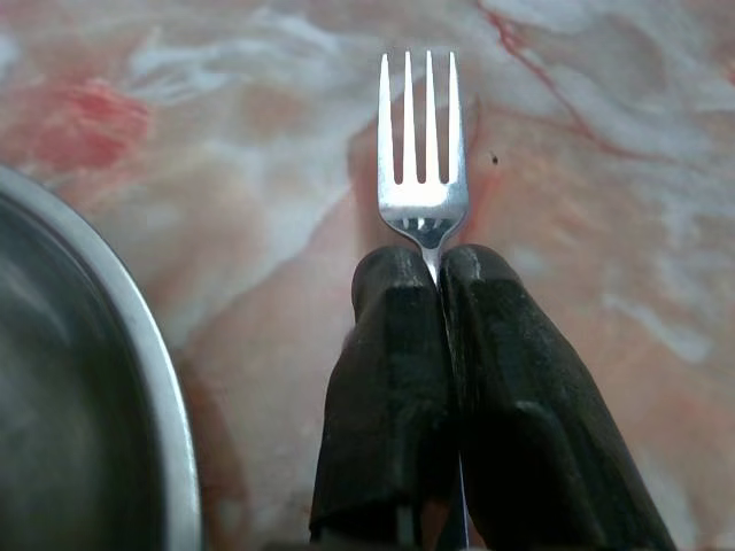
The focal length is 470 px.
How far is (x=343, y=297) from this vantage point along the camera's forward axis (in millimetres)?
124

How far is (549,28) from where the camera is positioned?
20.9 cm

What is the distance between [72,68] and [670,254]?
0.702 feet

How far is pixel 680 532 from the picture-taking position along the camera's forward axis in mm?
107

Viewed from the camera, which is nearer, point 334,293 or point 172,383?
point 172,383

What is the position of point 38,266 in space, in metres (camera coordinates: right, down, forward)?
(-0.071, 0.000, 0.100)

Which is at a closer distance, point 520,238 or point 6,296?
point 6,296

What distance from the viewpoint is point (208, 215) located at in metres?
0.13

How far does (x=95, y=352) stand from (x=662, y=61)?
0.24 meters

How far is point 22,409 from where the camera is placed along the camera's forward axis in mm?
100

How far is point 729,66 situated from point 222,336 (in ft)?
0.81

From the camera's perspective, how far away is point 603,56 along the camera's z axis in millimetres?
202

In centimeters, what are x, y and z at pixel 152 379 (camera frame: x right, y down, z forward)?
(-3.8, 2.0, 8.3)

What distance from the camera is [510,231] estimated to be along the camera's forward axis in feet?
0.47

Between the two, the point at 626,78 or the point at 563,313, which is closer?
the point at 563,313

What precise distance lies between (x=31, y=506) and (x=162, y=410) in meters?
0.04

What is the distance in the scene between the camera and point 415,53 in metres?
0.19

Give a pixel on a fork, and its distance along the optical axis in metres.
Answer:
(423, 199), 0.138 metres
